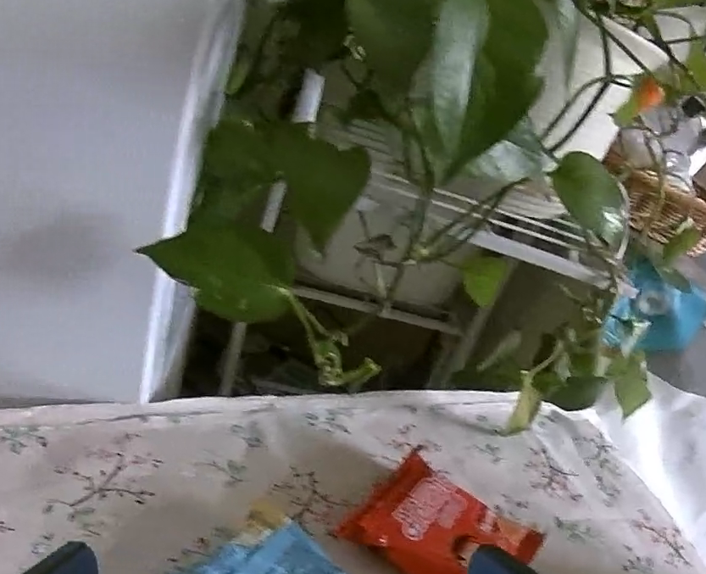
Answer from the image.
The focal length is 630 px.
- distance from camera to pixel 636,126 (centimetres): 51.8
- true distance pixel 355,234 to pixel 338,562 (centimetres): 38.9
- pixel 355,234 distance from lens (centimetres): 64.6
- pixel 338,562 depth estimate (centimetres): 31.2
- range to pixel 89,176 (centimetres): 29.1
